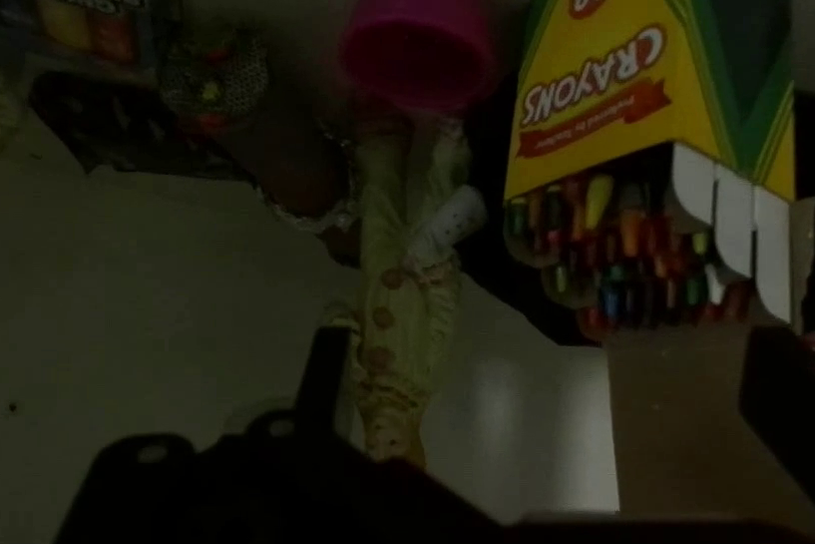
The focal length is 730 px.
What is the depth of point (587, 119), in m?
0.228
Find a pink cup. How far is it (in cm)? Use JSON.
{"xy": [419, 59], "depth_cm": 29.2}
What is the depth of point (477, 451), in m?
0.570
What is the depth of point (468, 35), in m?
0.254
